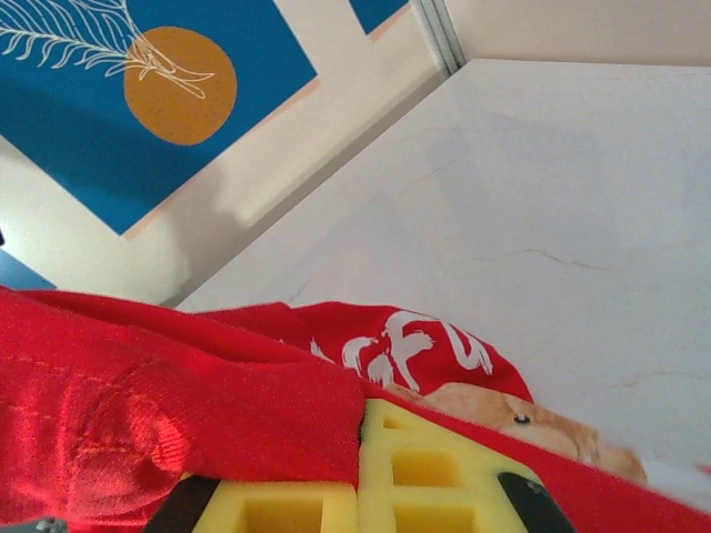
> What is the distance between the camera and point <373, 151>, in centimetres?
72.5 centimetres
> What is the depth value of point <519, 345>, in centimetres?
36.3 centimetres
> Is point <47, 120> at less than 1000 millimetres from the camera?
yes
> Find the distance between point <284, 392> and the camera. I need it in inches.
2.8 inches
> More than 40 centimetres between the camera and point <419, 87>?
yes
